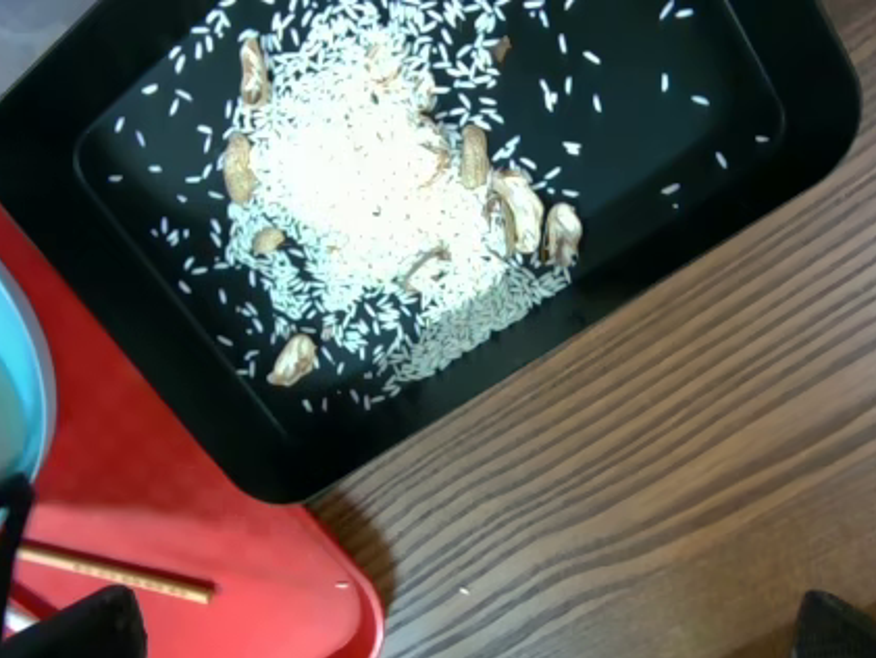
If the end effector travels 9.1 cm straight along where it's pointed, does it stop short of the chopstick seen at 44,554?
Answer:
yes
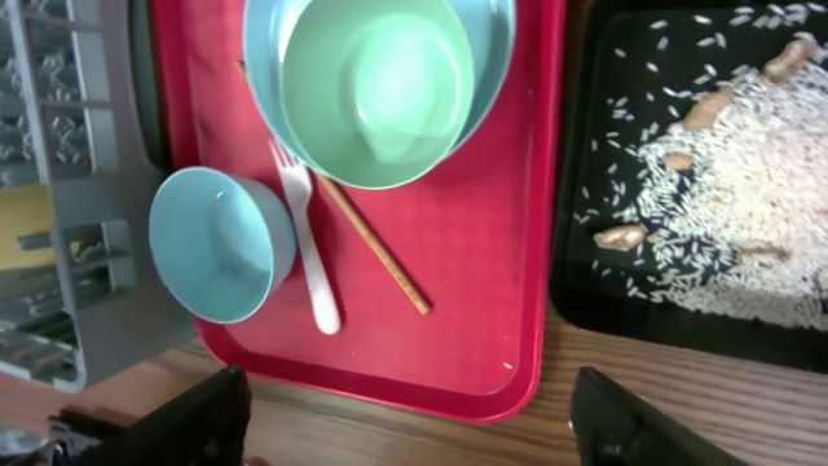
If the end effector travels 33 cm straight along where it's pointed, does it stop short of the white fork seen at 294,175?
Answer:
no
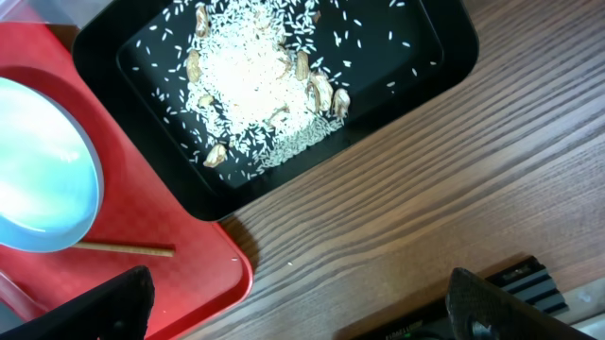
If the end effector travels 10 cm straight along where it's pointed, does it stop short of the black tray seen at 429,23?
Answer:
yes
